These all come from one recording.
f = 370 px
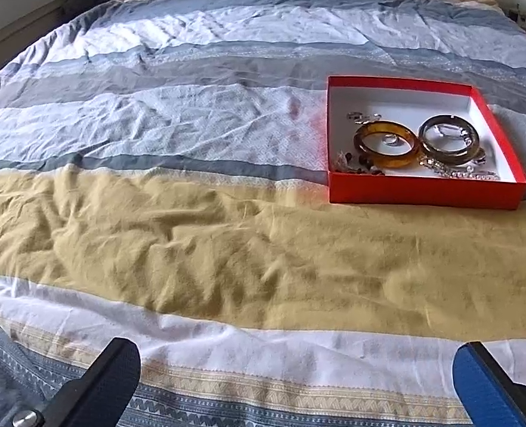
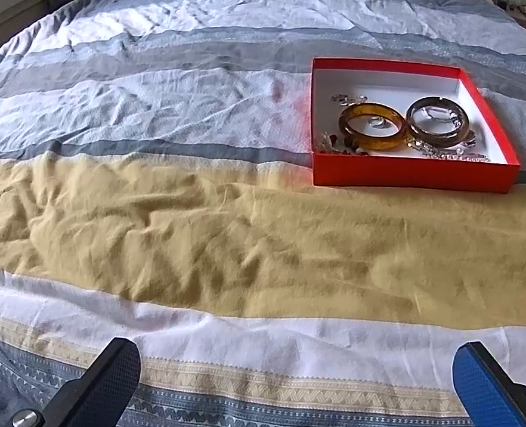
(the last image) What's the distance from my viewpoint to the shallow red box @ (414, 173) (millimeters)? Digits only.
309

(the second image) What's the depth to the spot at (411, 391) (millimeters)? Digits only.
184

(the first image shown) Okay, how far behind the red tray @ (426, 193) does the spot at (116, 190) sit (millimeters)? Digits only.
64

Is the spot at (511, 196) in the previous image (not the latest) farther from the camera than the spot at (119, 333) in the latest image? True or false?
true

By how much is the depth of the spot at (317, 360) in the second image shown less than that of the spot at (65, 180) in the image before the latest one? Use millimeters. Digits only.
208

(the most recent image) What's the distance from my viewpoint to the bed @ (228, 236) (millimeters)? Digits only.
299

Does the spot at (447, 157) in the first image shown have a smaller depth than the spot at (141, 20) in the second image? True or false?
true

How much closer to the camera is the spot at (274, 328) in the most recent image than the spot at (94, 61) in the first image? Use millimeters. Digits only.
536

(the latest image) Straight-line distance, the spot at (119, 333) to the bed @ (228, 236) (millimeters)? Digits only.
116

